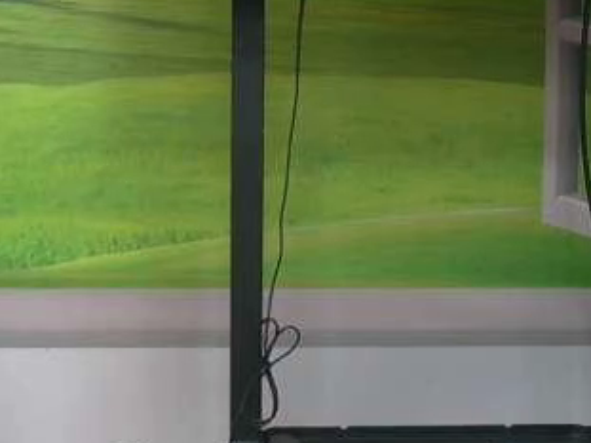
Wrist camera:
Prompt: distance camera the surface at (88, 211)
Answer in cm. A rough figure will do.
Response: about 105 cm

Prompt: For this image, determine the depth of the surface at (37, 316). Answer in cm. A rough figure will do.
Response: about 104 cm

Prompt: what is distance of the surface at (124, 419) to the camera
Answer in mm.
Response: about 1043 mm

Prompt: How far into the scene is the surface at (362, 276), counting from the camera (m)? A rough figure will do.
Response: about 1.07 m

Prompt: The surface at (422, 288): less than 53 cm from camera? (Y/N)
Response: N

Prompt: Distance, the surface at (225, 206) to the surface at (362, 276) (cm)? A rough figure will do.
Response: about 22 cm

